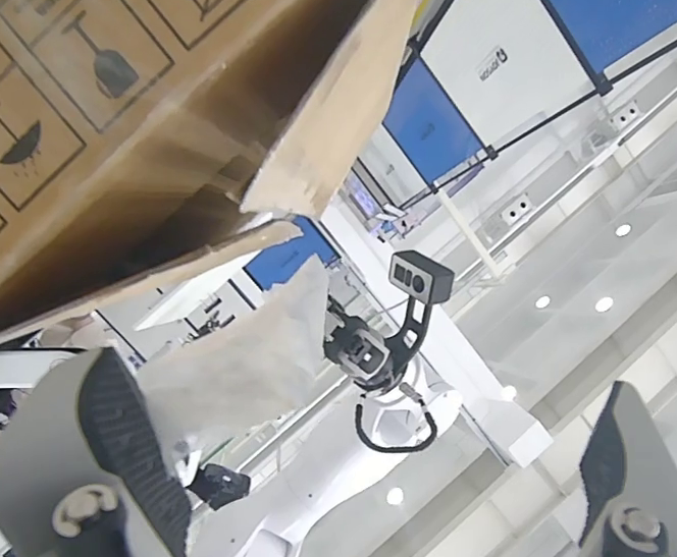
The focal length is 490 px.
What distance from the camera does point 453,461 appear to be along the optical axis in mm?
6617

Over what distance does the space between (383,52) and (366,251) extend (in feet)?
22.344

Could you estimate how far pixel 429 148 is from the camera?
192.65 inches

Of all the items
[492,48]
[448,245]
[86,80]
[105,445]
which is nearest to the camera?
[105,445]

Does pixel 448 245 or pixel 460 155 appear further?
pixel 448 245

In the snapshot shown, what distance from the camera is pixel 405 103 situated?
186.01 inches

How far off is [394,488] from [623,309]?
155.97 inches

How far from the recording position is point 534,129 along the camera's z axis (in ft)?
11.515

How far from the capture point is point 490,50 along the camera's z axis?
11.189ft

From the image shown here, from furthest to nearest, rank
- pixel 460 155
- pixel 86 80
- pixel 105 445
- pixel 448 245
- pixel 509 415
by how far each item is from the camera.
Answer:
pixel 448 245 > pixel 509 415 > pixel 460 155 > pixel 86 80 > pixel 105 445

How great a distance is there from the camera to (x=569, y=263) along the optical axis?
7.002 meters

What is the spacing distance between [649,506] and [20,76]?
0.204m

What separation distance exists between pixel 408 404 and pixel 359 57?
1.364 feet

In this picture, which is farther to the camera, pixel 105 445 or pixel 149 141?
pixel 149 141

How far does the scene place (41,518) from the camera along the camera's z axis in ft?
0.261

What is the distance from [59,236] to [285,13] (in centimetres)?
10.6

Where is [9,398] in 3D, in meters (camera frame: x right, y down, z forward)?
(-1.597, 0.573, 2.343)

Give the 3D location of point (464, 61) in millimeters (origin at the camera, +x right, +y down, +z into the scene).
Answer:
(901, -1546, 3708)

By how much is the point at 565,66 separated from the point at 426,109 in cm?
165.3

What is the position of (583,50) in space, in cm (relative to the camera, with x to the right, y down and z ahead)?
(133.4, -124.9, 276.8)

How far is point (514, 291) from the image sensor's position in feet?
23.490

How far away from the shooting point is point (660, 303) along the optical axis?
20.100 feet

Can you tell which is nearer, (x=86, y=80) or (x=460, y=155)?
(x=86, y=80)
